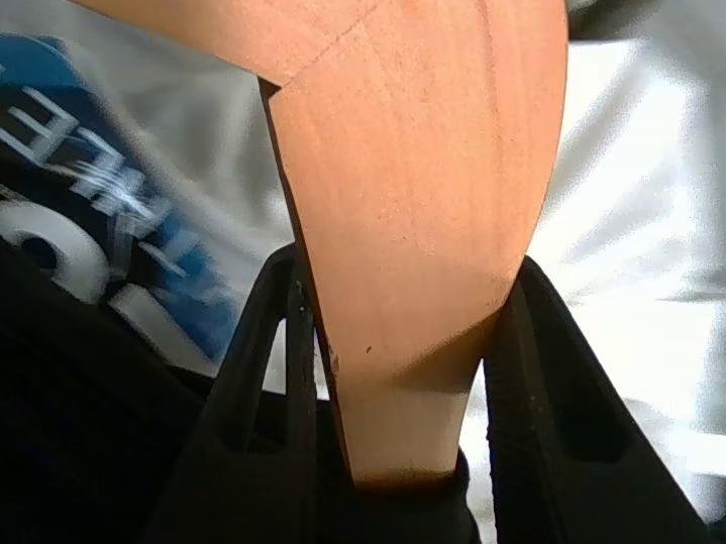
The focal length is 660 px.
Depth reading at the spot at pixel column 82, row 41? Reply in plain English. The depth is 194mm.
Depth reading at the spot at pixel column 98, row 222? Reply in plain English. The depth is 199mm.
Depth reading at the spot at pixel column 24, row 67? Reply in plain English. The depth is 188mm.
